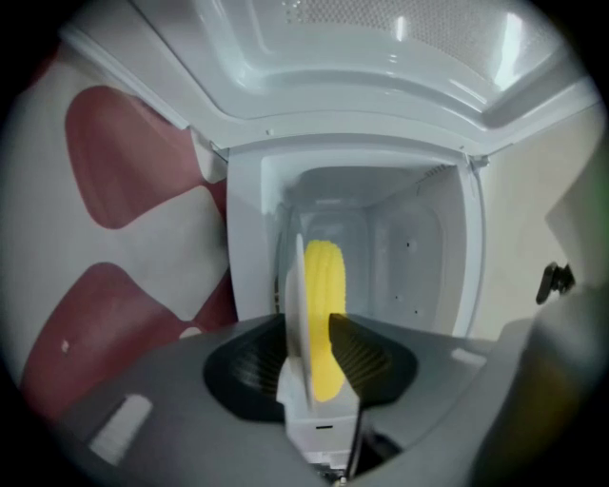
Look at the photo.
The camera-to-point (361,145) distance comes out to 3.5 inches.
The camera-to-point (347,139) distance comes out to 3.4 inches.
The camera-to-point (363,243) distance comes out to 13.9 inches.
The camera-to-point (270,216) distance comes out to 4.4 inches.
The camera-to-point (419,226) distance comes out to 6.6 inches.
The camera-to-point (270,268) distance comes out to 4.2 inches.
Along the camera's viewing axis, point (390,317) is 10.1 inches out.
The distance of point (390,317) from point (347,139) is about 12.6 inches.
